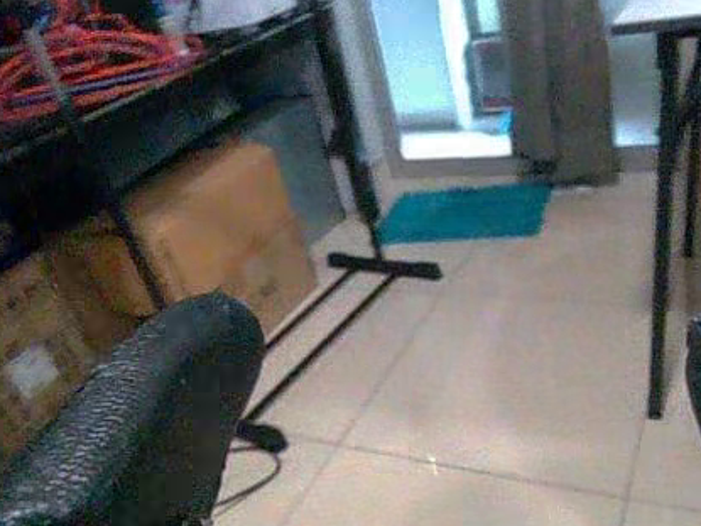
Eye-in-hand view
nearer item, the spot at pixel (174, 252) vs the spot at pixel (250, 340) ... the spot at pixel (250, 340)
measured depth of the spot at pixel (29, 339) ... 1.5 m
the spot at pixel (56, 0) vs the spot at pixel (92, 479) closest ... the spot at pixel (92, 479)
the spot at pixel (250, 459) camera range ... 1.4 m
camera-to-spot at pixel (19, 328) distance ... 1.4 m
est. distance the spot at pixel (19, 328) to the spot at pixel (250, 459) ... 0.5 m
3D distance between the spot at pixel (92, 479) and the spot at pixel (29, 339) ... 1.5 m
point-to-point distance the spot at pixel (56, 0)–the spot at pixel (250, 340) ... 1.2 m
